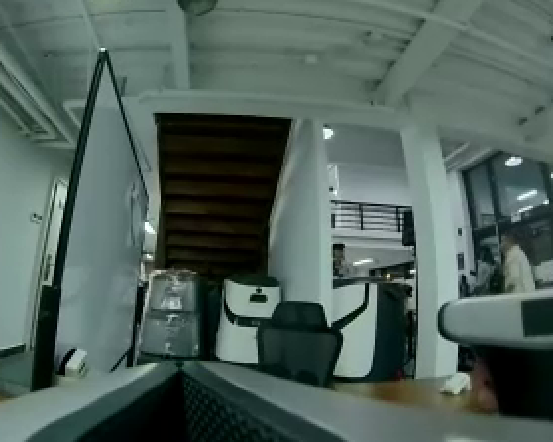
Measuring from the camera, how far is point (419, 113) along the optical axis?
2.635 m

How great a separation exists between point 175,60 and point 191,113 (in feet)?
2.481

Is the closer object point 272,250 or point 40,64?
point 40,64

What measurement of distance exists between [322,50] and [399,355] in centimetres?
245.1

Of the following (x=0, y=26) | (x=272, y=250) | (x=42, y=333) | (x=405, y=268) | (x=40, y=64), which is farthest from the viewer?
(x=405, y=268)

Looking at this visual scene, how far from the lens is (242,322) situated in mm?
2710

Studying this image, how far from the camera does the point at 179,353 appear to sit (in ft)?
8.410

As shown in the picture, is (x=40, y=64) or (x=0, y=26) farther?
(x=40, y=64)

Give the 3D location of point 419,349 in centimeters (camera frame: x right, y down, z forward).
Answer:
(116.9, 99.3, 236.3)

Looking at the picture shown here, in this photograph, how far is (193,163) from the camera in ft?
9.631

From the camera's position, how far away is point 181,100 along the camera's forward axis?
7.095 ft

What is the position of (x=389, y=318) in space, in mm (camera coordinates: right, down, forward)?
(962, 792, 2555)

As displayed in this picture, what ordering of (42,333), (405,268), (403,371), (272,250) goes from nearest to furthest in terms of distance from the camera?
(42,333) < (403,371) < (272,250) < (405,268)

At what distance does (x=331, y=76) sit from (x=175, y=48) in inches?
53.45

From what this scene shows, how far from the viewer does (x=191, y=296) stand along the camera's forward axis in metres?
2.766

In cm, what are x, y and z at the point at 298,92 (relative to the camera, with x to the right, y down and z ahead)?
(21.8, -104.3, 241.8)

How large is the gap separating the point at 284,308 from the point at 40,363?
1638 mm

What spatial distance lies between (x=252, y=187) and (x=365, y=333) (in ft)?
5.949

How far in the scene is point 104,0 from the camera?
1.413 m

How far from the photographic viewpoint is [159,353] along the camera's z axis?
98.24 inches

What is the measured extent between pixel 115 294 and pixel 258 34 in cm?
193.2

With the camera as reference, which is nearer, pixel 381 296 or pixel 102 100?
pixel 102 100

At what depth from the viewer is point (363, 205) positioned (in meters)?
7.869
